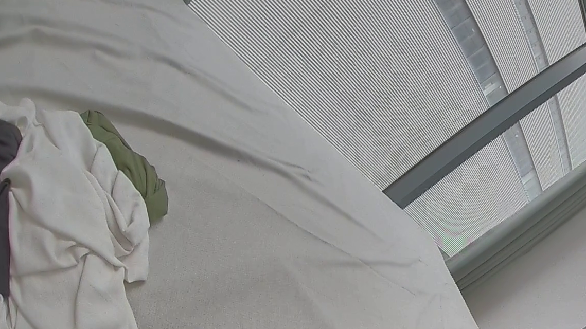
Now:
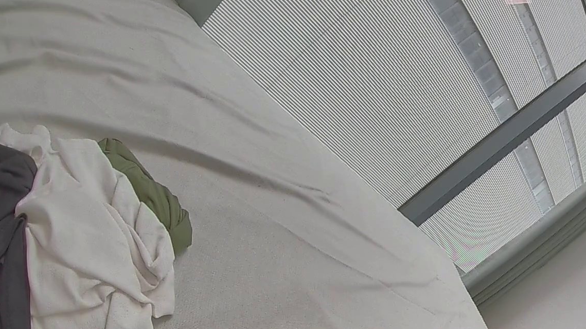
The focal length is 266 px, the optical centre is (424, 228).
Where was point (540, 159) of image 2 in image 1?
[529, 146]
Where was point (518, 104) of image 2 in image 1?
[509, 89]
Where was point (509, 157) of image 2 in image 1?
[497, 141]
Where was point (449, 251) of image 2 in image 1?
[433, 234]
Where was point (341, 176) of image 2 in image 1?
[325, 155]
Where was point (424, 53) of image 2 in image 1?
[413, 34]
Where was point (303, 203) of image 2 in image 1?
[283, 179]
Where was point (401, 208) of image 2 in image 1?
[386, 190]
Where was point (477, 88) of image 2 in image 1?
[469, 72]
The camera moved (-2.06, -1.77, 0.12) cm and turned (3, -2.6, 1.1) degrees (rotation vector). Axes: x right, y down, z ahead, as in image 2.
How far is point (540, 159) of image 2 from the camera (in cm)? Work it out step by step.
Same point in image 1: (529, 146)
Lens distortion: too large to triangulate
Depth ≈ 160.7 cm
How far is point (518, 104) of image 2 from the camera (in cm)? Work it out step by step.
Same point in image 1: (509, 89)
Lens distortion: too large to triangulate
Depth ≈ 142.3 cm
